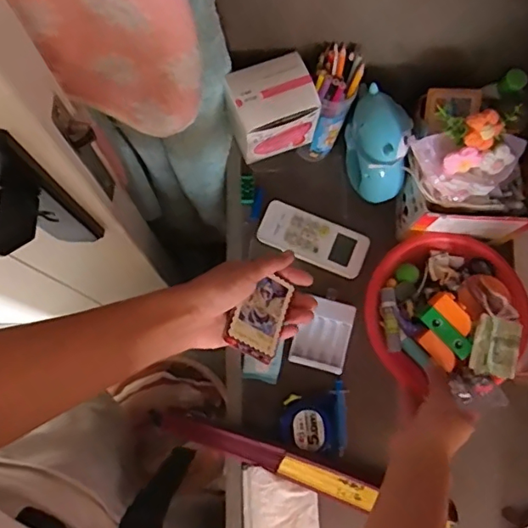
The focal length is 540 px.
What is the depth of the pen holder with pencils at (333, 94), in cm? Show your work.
Opposite edges: (343, 42), (313, 161)
Physical span ≈ 13.5 cm
Span in the image = √((343 − 313)² + (161 − 42)²) = 123 px
Distance from the camera = focal length × physical span / span in the image = 540 × 13.5 / 123 = 59.3 cm
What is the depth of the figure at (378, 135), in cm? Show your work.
Opposite edges: (384, 93), (366, 201)
Physical span ≈ 12.2 cm
Span in the image = √((384 − 366)² + (201 − 93)²) = 109 px
Distance from the camera = focal length × physical span / span in the image = 540 × 12.2 / 109 = 60.4 cm
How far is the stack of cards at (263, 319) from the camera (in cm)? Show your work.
Opposite edges: (273, 274), (249, 355)
Physical span ≈ 7.8 cm
Span in the image = √((273 − 249)² + (355 − 274)²) = 84 px
Distance from the camera = focal length × physical span / span in the image = 540 × 7.8 / 84 = 50.1 cm
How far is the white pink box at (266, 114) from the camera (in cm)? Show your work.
Opposite edges: (258, 63), (288, 150)
Physical span ≈ 9.5 cm
Span in the image = √((288 − 258)² + (150 − 63)²) = 92 px
Distance from the camera = focal length × physical span / span in the image = 540 × 9.5 / 92 = 55.8 cm
